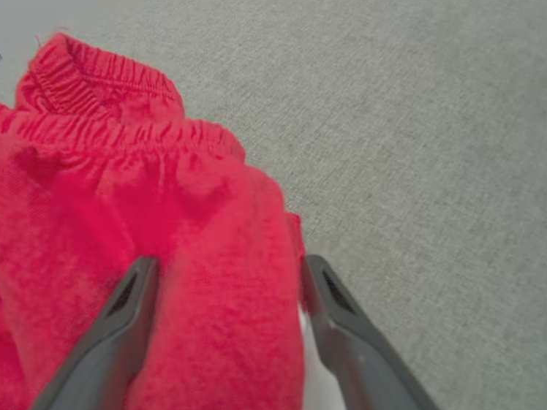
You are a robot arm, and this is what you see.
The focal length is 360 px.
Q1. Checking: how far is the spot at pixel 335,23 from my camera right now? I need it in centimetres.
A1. 24.8 cm

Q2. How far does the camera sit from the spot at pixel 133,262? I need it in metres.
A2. 0.100 m

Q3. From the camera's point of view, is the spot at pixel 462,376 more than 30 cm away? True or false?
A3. False

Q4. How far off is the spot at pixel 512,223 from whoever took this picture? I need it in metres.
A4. 0.161 m

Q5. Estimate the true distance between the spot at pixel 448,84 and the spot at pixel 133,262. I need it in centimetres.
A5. 19.2 cm

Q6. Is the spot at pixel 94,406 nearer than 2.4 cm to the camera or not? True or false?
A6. False

